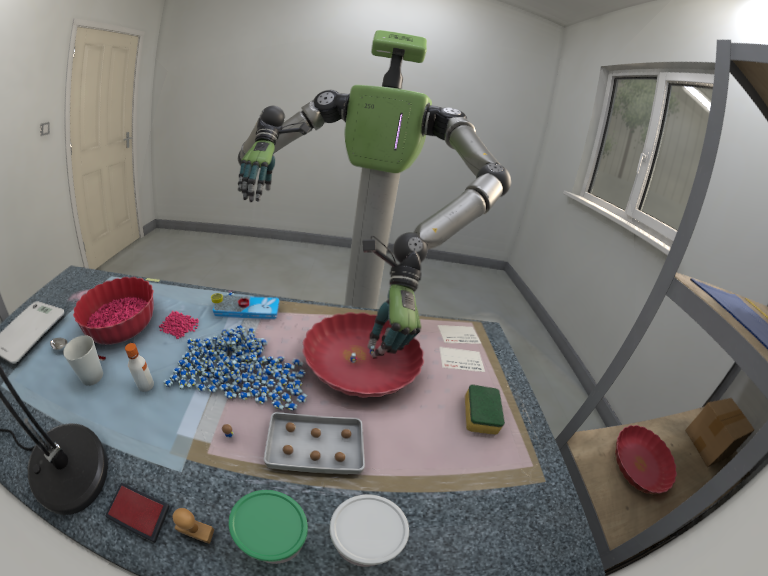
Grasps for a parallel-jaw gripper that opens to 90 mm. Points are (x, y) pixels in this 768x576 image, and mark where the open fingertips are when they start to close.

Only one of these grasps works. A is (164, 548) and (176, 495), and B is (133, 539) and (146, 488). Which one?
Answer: B

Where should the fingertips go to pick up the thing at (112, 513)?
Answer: [[126, 536], [148, 487]]

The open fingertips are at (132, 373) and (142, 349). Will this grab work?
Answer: Yes

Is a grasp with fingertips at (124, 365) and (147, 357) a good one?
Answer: Yes

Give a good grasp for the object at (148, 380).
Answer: [[124, 366], [147, 356]]

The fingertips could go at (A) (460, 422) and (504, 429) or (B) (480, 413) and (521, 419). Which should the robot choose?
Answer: A

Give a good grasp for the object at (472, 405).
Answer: [[460, 419], [504, 429]]

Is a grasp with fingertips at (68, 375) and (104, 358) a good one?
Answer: Yes

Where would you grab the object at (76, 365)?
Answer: [[70, 377], [104, 356]]

